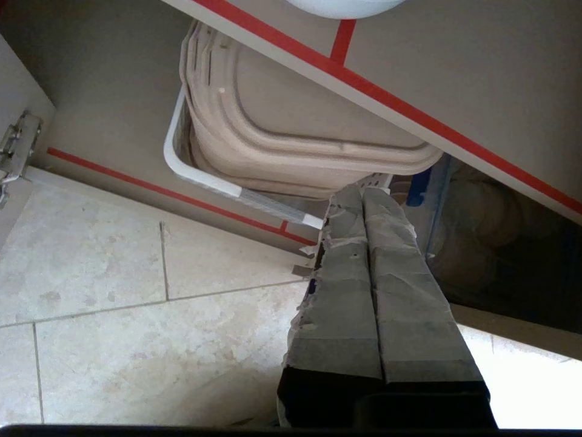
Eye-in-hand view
Comparing pixel x=113, y=102 with the basket at x=207, y=182, the object at greater depth is pixel x=113, y=102.
In this image, the depth of pixel x=135, y=367 is roughly 65.5cm.
Measured point to point, the basket at x=207, y=182 and pixel x=386, y=107 are 23.0cm apart.
